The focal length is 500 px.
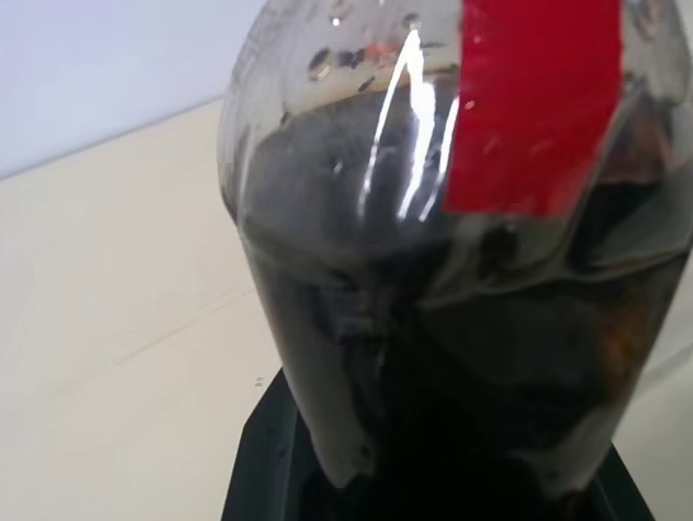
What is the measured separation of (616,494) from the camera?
0.206 feet

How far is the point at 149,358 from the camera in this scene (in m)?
0.248

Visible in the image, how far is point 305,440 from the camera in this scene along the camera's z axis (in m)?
0.063

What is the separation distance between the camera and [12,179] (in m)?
0.505
